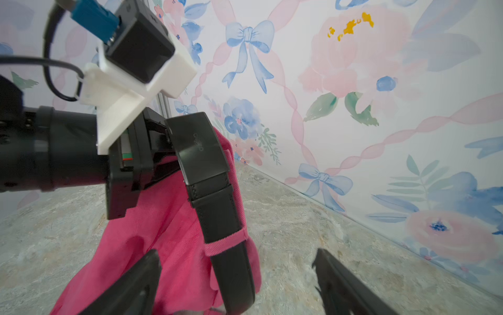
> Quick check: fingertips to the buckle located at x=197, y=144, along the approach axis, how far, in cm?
Roughly 8.2 centimetres
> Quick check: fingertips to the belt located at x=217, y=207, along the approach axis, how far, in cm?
Roughly 5.7 centimetres
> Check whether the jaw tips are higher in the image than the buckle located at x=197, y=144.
No
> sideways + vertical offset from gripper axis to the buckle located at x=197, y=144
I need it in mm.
Left: 40 millimetres and up: 27 millimetres
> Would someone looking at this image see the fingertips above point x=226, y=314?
Yes
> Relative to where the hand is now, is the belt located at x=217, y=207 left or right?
Left
